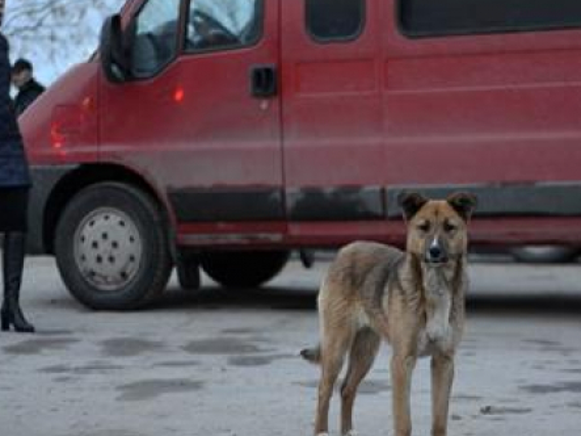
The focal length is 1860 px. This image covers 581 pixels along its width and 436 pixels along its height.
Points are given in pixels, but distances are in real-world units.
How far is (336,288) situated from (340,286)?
25 mm

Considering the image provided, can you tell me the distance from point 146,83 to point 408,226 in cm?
597

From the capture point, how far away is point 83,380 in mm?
8512

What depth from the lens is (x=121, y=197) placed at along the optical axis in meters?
12.3

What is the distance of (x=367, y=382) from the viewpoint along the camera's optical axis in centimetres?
854

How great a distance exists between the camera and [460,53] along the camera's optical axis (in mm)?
11227

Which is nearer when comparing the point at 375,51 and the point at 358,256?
the point at 358,256

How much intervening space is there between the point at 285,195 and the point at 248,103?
63 centimetres

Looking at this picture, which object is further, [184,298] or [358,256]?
[184,298]

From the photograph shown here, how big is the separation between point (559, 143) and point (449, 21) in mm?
1017

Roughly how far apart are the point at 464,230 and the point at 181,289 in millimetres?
7771

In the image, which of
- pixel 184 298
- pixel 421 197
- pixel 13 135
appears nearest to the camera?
pixel 421 197

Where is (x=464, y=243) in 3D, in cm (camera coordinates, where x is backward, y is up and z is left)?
(-641, -9, -60)

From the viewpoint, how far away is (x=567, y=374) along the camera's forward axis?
865cm

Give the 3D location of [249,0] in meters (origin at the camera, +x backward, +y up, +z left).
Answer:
(-11.90, 1.38, 0.26)

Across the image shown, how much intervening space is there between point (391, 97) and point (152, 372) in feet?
10.6

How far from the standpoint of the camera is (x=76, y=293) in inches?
486

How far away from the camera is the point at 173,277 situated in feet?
50.4

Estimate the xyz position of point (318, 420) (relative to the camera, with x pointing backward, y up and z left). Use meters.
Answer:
(-6.67, -0.73, -0.10)

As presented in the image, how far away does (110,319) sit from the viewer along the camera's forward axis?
11707 millimetres

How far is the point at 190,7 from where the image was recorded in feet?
39.7

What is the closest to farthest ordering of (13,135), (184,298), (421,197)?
(421,197), (13,135), (184,298)

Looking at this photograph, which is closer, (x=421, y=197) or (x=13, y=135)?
(x=421, y=197)
